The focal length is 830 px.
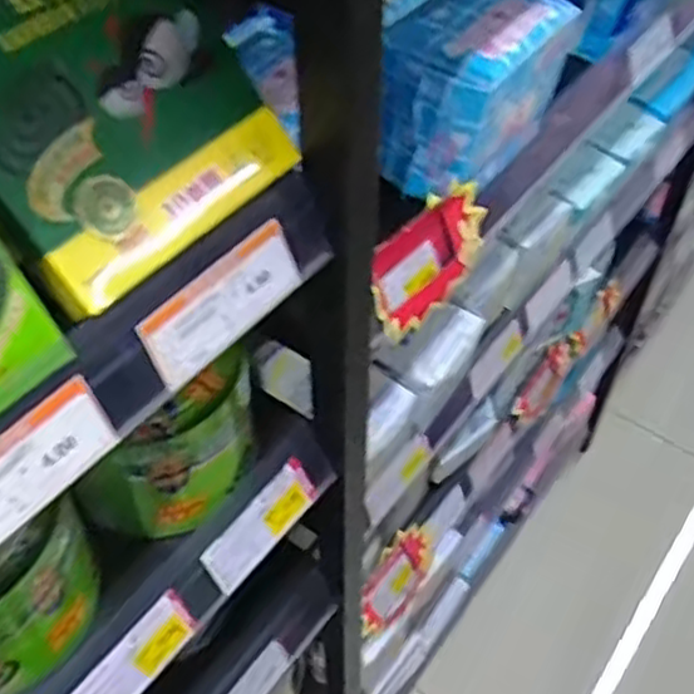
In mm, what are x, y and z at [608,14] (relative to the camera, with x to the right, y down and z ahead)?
(269, -343, 862)

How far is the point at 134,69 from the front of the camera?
38.4cm

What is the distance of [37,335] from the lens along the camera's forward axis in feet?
1.128

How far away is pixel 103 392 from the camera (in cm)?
36.6

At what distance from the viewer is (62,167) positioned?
354mm

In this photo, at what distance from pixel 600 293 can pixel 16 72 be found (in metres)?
1.125

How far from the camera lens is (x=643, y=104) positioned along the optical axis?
1.164 meters

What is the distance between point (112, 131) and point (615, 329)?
5.064ft

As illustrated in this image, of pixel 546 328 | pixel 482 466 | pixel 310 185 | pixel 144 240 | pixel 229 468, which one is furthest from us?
pixel 482 466

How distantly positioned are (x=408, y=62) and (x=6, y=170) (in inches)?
12.89

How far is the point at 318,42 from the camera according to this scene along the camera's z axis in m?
0.390

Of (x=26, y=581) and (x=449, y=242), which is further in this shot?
(x=449, y=242)

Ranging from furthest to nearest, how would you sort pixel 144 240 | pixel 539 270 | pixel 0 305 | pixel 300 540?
pixel 539 270
pixel 300 540
pixel 144 240
pixel 0 305

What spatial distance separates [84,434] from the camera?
1.190 feet

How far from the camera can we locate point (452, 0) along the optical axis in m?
0.614

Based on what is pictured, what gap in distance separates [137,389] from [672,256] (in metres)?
1.929

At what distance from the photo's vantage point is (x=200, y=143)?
400 millimetres

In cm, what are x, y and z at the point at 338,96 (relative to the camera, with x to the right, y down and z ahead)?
(-0.4, -12.2, 40.8)

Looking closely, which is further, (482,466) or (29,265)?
(482,466)

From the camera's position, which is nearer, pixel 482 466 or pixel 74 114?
pixel 74 114

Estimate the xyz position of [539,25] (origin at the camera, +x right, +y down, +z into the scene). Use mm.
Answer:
(142, -237, 617)

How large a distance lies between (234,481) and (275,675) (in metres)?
0.294

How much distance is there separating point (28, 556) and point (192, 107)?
254 millimetres
